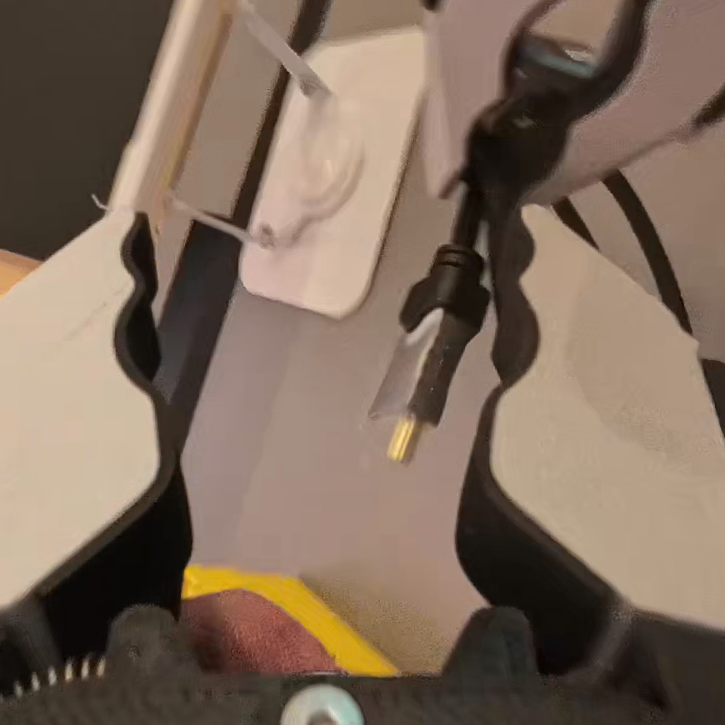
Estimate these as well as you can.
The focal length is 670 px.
Is the spot at (184, 450) at less than 50 inches from the camera? (Y/N)
Answer: Y.
How far does the camera sit from the spot at (561, 460)? Tell me briefly.
Answer: 3.1 inches, roughly.
Could you estimate how far the spot at (519, 427) is from the camera? Answer in a sentence.
Answer: I'd say 3.2 inches.
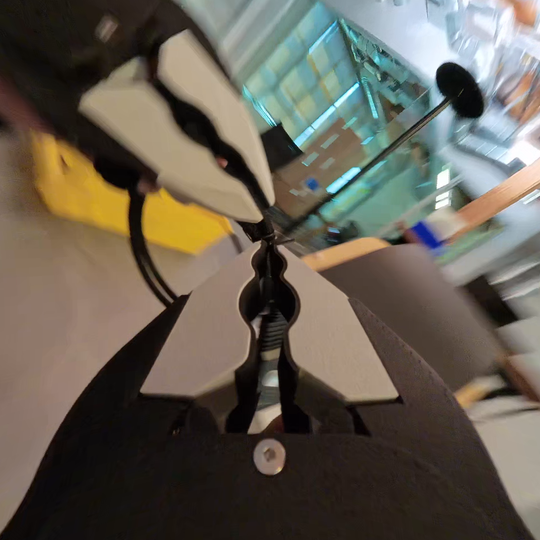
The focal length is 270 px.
Is the spot at (358, 478) at less than 4.1 inches from the camera? (Y/N)
Answer: Y.
How far does the camera sit from the spot at (141, 74)? Tell me briefly.
Answer: 5.3 inches, roughly.
Could you estimate how far the spot at (470, 265) is from the camera? Answer in a sentence.
Answer: I'd say 139.4 inches.
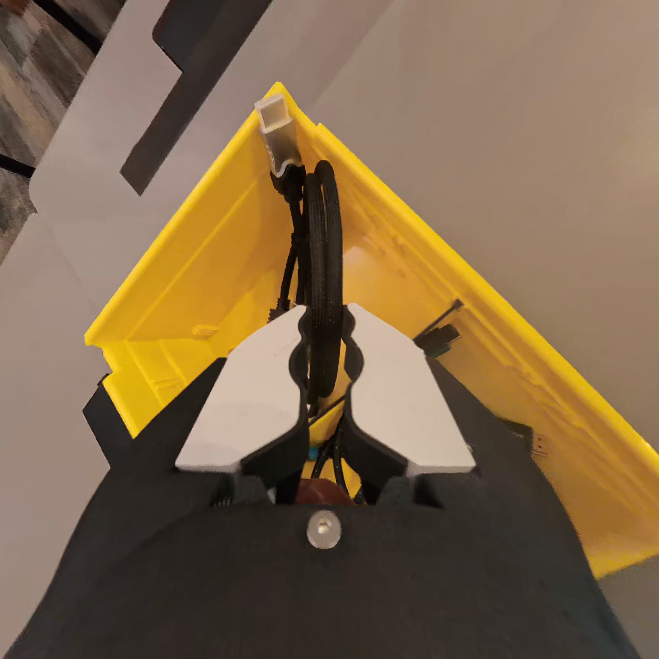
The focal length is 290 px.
Is the spot at (537, 277) at less than 3.7 inches from the camera? (Y/N)
Answer: N.
How far does the camera sit from the spot at (35, 298)? Tell me briefly.
Answer: 15.8 inches, roughly.
Could you estimate how far the spot at (645, 403) is from the camera? Answer in a sentence.
Answer: I'd say 7.0 inches.
